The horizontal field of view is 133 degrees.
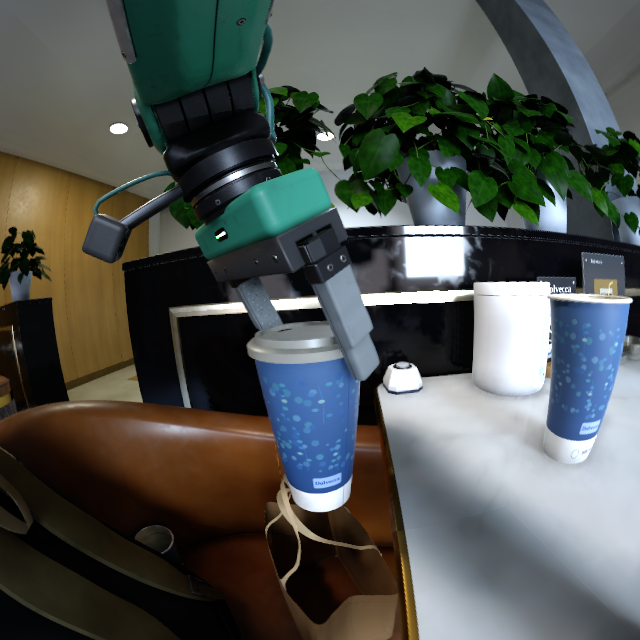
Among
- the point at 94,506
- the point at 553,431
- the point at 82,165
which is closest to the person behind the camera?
the point at 553,431

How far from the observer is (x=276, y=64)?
1515 mm

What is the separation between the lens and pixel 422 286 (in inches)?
17.92

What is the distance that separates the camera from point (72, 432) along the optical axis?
27.0 centimetres

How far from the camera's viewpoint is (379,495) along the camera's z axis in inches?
14.69

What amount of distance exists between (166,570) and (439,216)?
727 millimetres

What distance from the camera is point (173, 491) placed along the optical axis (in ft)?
1.235

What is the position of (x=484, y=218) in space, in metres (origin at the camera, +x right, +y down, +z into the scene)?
(2.673, -1.649, 3.710)

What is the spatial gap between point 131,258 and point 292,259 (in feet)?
15.427

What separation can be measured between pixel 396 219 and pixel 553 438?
4182mm

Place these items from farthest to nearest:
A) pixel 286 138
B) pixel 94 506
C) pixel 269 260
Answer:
pixel 286 138, pixel 94 506, pixel 269 260

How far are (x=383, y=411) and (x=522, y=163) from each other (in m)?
0.547

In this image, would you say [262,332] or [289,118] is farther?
[289,118]

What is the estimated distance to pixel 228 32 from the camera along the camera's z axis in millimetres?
62

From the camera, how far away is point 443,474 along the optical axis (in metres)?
0.204

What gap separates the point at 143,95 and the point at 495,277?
54.4 centimetres

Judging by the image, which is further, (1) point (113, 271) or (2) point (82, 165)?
(1) point (113, 271)

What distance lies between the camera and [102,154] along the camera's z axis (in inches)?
83.72

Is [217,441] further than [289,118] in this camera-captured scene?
No

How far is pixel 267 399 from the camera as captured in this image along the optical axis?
196mm

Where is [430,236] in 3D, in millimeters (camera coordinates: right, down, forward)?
(194, -147, 442)

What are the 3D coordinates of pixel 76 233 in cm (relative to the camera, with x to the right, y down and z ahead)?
(-317.2, -112.7, 246.4)

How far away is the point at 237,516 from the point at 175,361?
1.142ft
